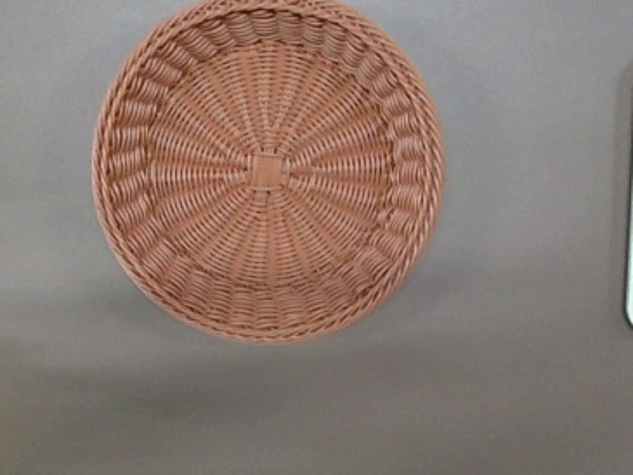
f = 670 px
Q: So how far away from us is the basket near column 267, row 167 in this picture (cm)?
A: about 59.9 centimetres
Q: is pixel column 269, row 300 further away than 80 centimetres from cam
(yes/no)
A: no
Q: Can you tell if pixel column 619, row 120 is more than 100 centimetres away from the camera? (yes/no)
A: no
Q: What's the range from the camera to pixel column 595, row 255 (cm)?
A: about 64.2 centimetres
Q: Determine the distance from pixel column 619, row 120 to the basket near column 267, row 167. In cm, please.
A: about 31.8 centimetres
